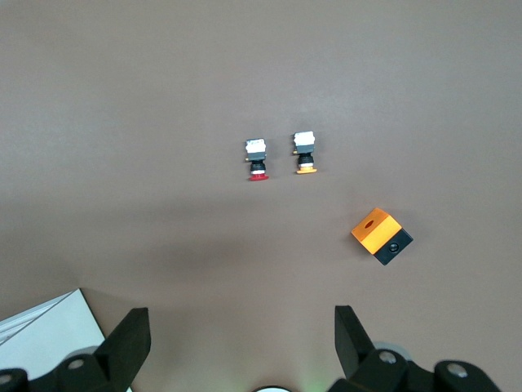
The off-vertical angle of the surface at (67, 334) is 1 degree.
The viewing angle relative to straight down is 10 degrees.
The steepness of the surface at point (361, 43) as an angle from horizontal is 0 degrees.
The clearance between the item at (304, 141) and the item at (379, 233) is 13 cm.
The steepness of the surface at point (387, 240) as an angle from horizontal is 1 degree.
